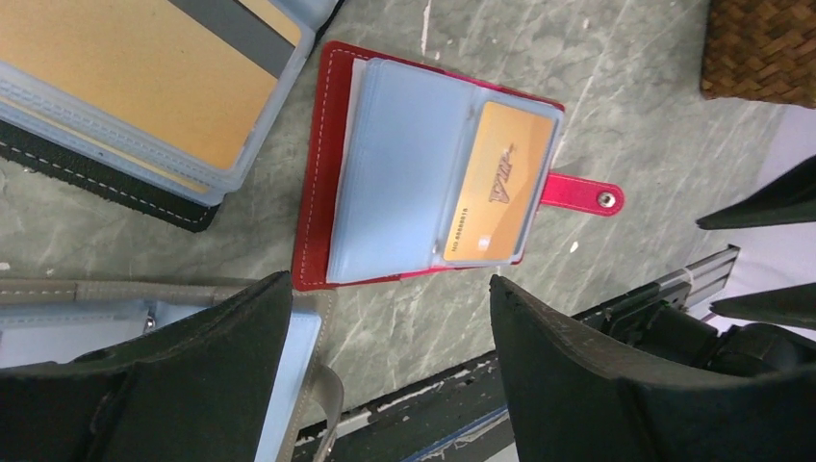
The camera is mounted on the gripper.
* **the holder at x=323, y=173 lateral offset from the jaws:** 0.028 m to the left.
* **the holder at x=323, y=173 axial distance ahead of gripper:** 0.045 m.
